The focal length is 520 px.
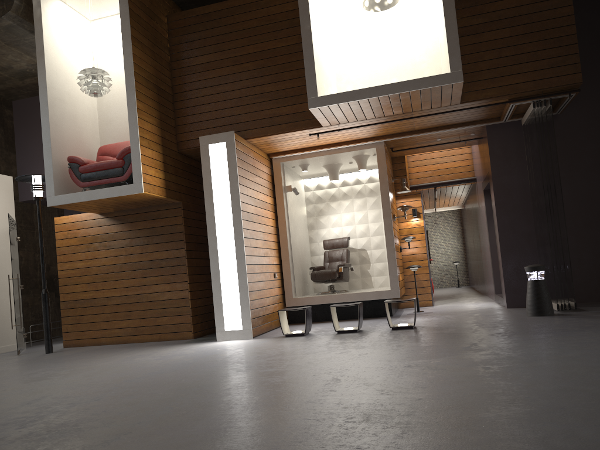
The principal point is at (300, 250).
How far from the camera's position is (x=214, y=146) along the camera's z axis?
307 inches

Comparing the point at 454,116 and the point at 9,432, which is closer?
the point at 9,432

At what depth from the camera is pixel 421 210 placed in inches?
409

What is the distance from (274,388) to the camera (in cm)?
396

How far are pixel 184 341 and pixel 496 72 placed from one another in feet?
19.8

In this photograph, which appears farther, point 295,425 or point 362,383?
point 362,383

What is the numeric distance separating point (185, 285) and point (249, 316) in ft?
4.71

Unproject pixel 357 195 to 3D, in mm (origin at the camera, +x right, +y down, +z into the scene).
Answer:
(1187, -1130, 10672)

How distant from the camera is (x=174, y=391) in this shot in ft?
13.9

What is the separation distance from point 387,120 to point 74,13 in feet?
18.0

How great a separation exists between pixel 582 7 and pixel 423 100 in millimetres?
3593

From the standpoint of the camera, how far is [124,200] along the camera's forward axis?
777 centimetres

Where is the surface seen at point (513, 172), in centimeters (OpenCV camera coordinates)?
(350, -128, 849)

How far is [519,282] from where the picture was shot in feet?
27.6

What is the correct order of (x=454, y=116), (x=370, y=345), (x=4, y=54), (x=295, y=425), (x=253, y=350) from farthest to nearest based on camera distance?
(x=4, y=54), (x=454, y=116), (x=253, y=350), (x=370, y=345), (x=295, y=425)

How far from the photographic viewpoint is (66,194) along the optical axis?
25.0ft

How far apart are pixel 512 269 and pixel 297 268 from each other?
3.73 m

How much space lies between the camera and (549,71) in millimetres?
7091

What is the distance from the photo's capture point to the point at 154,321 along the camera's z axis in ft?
27.9

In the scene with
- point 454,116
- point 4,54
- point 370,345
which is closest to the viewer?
point 370,345

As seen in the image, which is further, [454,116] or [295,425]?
[454,116]

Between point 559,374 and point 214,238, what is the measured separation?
5297 mm

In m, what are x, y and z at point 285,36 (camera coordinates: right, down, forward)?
(-0.22, -3.34, 8.06)
